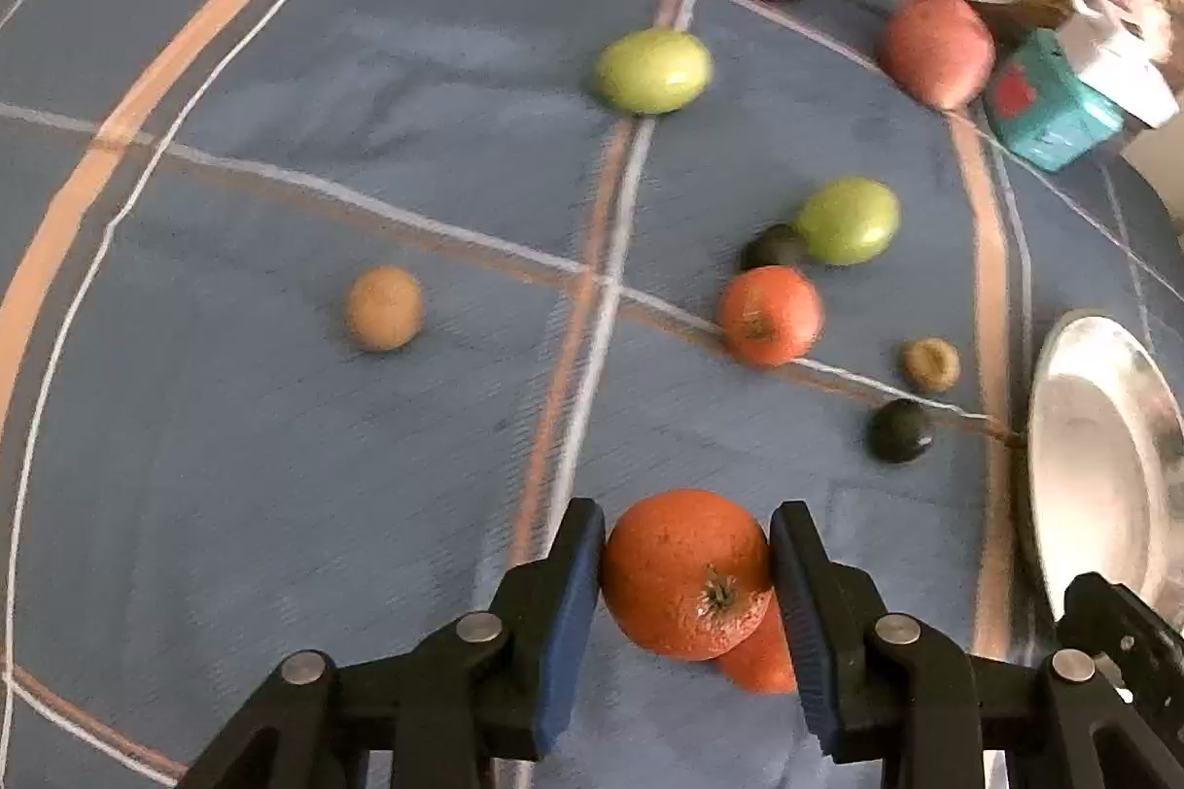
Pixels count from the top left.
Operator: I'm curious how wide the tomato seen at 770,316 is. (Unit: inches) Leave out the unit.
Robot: 1.5
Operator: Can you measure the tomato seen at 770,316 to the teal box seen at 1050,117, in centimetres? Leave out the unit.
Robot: 31.8
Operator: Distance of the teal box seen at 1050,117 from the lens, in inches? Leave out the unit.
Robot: 13.7
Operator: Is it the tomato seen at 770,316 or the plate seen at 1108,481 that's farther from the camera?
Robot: plate
